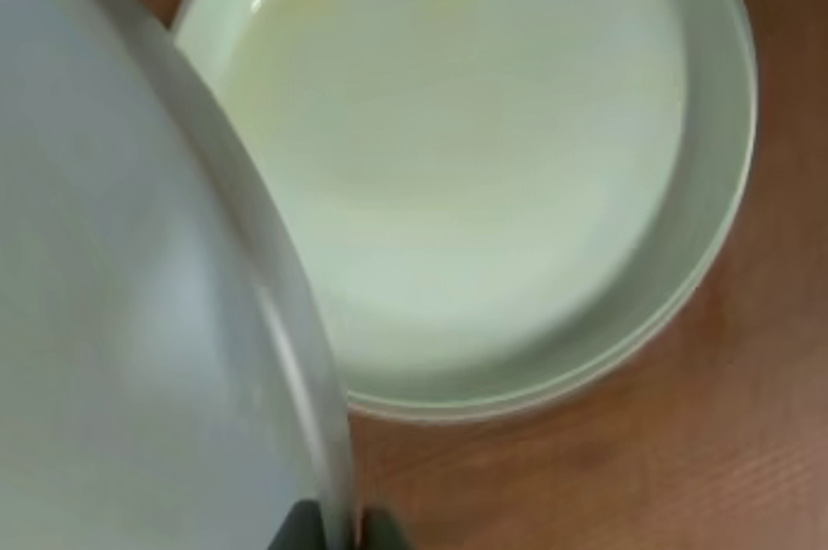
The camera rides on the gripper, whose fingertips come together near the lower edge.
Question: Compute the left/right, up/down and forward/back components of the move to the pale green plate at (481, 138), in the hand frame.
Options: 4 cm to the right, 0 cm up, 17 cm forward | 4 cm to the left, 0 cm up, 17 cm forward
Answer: 4 cm to the right, 0 cm up, 17 cm forward

